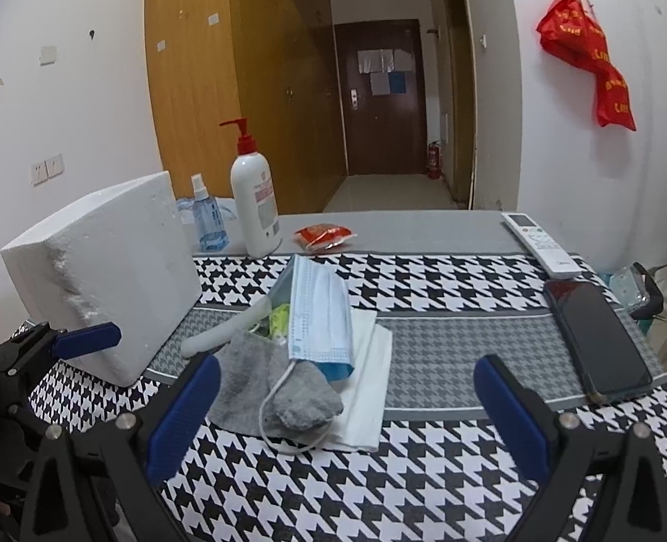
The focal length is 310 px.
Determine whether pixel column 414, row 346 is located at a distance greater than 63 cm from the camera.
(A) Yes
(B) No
(B) No
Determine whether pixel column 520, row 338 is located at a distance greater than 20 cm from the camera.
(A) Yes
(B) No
(A) Yes
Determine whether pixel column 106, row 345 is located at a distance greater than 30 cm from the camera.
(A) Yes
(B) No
(B) No
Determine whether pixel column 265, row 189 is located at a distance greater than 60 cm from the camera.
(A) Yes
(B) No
(B) No
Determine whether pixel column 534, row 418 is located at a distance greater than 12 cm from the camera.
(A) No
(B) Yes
(A) No
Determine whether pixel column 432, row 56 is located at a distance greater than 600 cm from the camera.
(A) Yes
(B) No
(B) No
